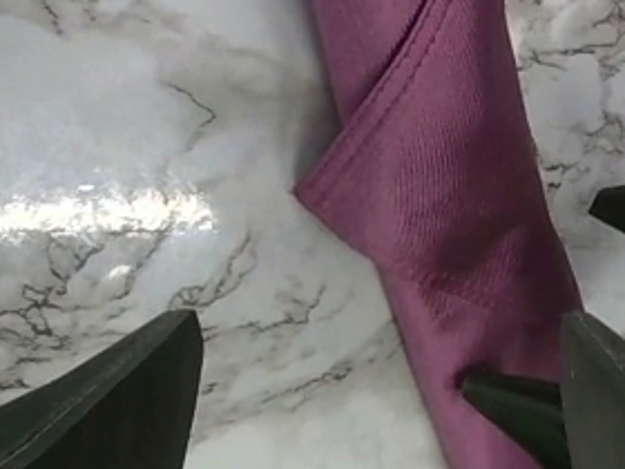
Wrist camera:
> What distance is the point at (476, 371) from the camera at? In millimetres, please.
276 millimetres
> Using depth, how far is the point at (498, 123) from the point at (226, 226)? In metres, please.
0.077 metres
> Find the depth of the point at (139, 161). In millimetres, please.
212 millimetres
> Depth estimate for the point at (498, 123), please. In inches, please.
9.1 inches
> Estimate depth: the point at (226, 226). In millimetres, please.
231 millimetres
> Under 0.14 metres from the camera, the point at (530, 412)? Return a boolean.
false
